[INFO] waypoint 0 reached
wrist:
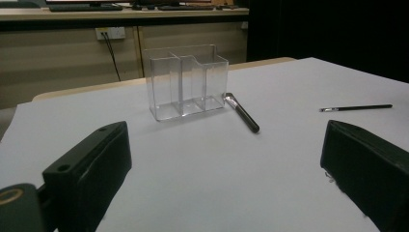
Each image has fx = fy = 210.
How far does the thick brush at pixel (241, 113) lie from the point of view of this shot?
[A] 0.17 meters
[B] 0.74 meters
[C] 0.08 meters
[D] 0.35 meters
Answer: D
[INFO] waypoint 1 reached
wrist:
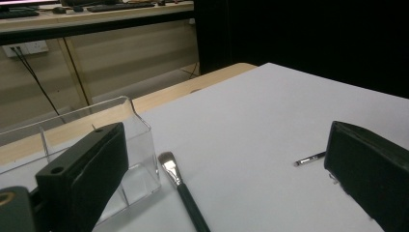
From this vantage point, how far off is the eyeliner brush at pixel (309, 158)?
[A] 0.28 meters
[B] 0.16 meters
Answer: A
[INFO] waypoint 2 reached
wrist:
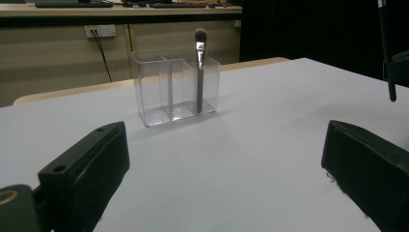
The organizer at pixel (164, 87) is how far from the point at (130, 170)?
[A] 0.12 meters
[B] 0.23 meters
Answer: A
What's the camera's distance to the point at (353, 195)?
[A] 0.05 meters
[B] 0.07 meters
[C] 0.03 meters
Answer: B
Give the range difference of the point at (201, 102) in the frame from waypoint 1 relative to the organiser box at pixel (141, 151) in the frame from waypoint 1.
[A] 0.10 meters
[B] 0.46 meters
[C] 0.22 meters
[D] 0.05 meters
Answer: C
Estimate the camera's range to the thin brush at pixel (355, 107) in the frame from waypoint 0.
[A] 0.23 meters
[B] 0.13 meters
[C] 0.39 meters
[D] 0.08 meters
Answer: C
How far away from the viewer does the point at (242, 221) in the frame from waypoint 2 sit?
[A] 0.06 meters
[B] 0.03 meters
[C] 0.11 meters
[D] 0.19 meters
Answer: D
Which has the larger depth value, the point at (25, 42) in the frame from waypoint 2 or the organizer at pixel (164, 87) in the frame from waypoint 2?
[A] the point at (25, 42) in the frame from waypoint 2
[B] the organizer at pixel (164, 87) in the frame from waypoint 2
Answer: A
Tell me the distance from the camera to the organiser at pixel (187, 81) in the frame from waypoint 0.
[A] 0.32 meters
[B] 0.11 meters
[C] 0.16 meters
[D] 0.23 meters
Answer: A
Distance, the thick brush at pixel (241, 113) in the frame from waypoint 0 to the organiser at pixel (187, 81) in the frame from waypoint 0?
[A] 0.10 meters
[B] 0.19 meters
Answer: A
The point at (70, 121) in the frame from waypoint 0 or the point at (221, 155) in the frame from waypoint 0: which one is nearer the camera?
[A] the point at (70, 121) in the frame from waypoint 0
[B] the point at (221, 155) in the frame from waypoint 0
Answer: B
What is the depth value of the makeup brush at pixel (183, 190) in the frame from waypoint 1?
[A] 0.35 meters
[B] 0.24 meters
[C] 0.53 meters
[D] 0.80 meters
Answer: B
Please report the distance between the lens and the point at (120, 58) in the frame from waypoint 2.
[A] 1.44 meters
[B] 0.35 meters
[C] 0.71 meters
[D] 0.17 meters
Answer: A
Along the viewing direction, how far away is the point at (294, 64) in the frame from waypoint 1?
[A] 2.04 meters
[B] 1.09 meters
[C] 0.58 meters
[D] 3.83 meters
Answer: B
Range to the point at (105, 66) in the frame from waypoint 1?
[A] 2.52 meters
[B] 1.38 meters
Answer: B
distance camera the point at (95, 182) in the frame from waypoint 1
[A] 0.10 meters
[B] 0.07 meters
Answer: B
